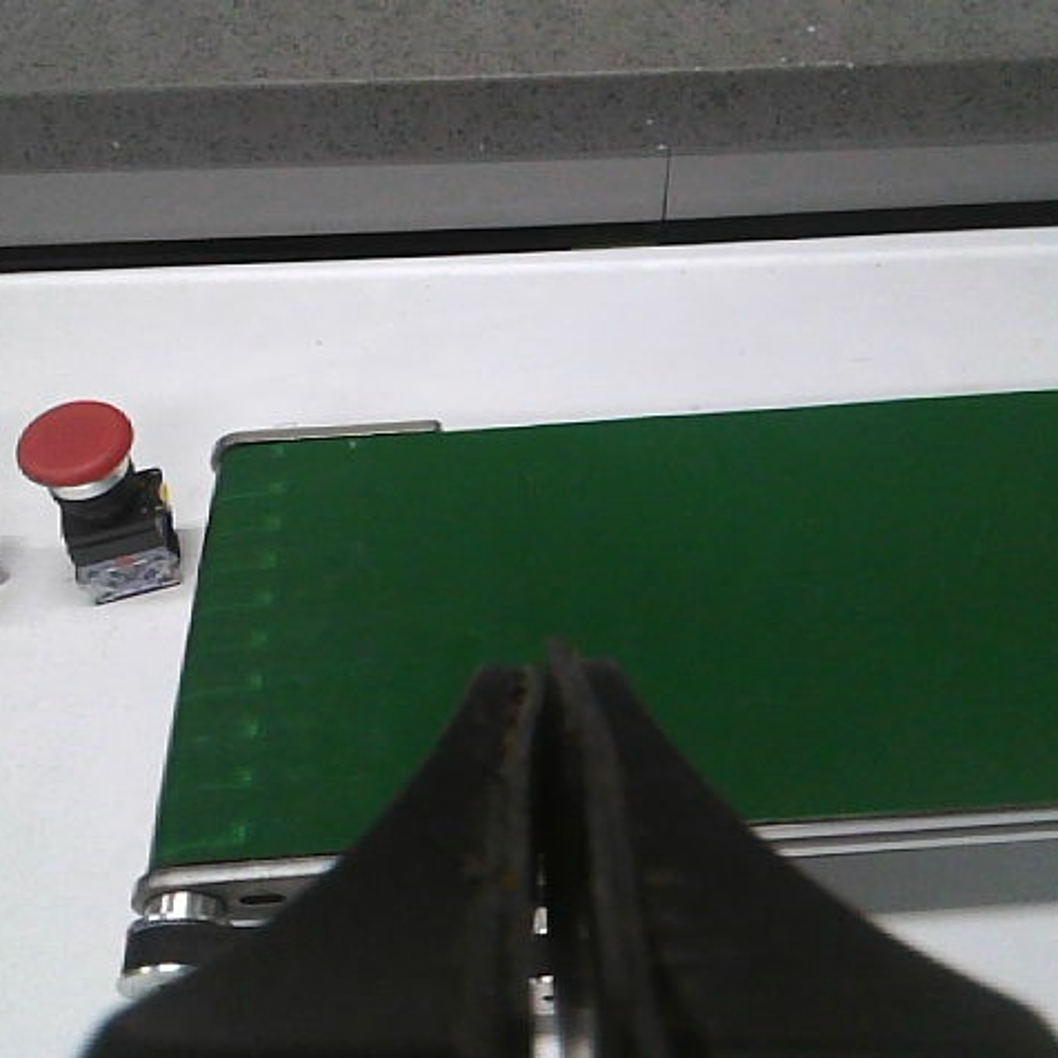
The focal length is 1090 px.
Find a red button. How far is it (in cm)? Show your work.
Position in the image: (74, 443)
Edges: (18, 444), (130, 444)
Size in pixels = 130 - 18 = 112 px
Physical size ≈ 3.7 cm
Distance = focal length * physical size / size in pixels = 1090 * 3.7 / 112 = 36.0 cm
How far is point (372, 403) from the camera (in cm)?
48.7
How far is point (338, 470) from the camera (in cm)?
37.2
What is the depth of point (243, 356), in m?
0.507
